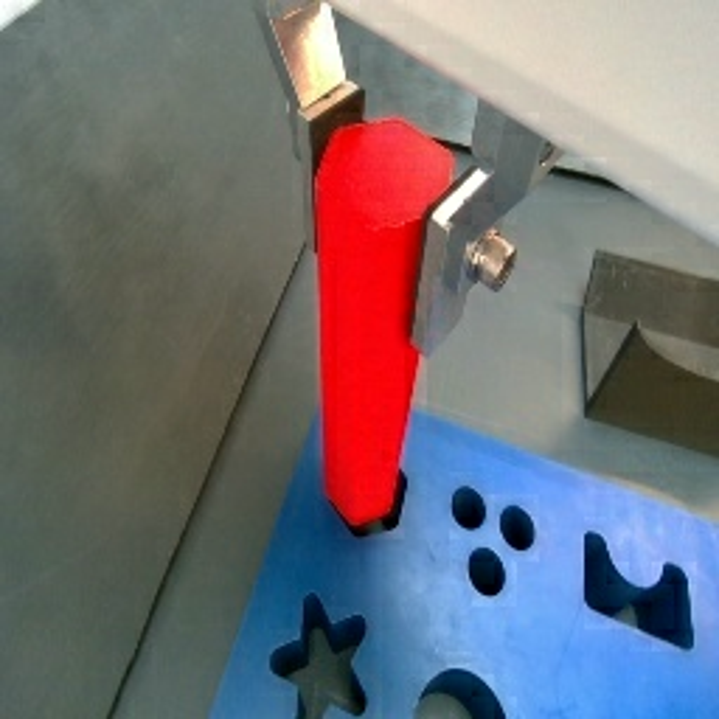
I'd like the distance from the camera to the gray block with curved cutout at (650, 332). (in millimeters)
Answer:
approximately 352 mm
